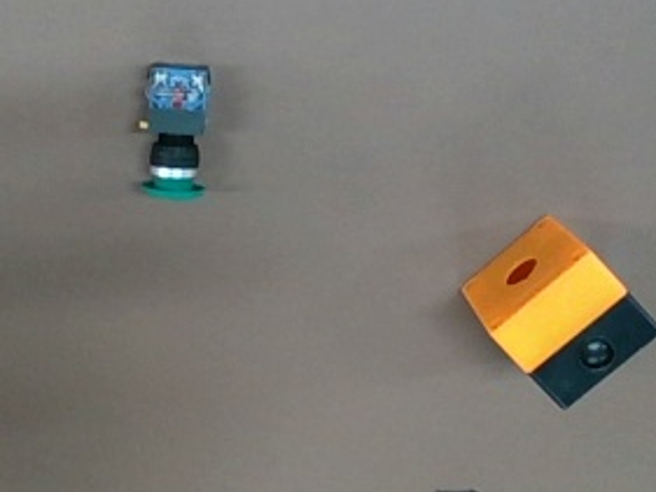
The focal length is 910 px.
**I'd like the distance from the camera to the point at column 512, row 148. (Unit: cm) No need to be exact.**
Roughly 56cm

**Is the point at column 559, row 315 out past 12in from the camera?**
Yep

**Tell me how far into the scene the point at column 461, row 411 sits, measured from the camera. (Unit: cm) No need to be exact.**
Roughly 61cm

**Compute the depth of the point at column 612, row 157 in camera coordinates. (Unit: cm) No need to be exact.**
Roughly 57cm

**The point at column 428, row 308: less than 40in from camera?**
Yep

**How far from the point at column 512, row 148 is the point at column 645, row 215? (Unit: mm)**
Roughly 96mm

